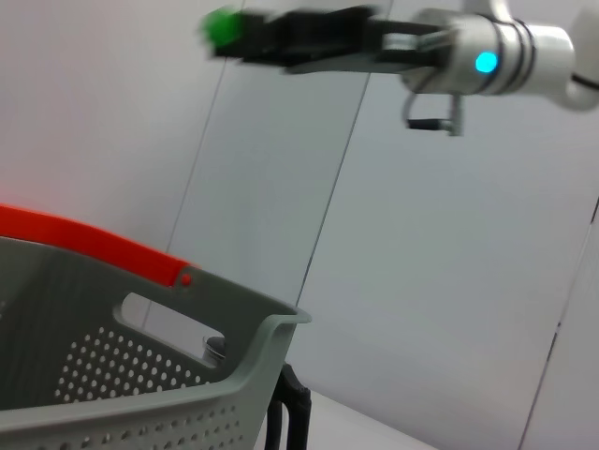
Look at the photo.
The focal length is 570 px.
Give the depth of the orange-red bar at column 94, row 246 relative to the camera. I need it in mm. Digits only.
467

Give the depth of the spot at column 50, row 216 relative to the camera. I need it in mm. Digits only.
458

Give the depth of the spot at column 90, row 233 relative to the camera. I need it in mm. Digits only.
469

